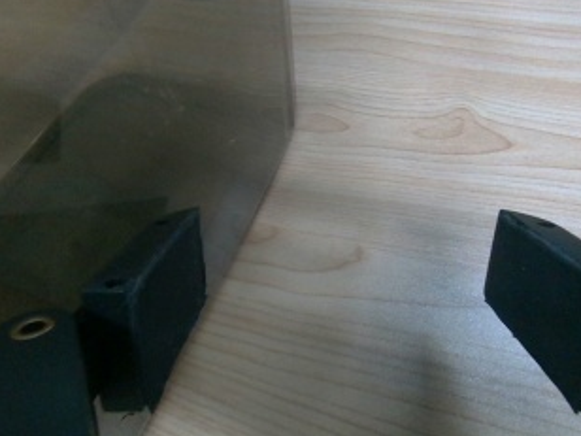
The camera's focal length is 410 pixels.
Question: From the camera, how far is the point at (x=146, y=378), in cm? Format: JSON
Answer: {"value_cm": 7.0}

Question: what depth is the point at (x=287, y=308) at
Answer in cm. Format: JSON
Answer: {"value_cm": 14.2}

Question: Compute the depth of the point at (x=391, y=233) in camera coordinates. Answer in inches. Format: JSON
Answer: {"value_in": 5.9}

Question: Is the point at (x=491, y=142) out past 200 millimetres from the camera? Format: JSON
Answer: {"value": false}

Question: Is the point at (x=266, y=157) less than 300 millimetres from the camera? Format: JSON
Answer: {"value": true}

